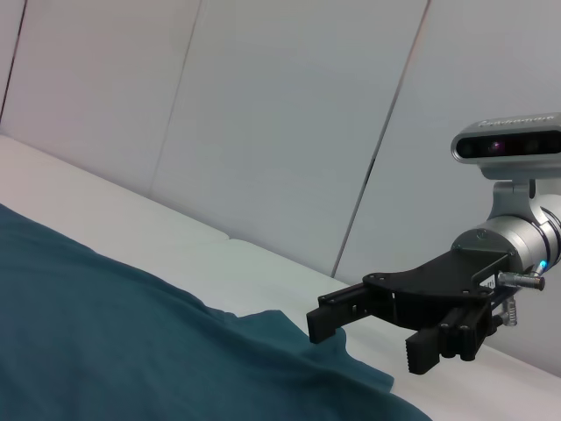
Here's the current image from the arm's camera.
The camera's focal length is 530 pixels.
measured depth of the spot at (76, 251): 61.4 centimeters
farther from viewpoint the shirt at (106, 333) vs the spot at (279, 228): The spot at (279, 228)
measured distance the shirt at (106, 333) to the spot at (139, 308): 6.9 centimeters
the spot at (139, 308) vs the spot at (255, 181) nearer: The spot at (139, 308)
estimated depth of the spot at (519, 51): 77.7 centimeters
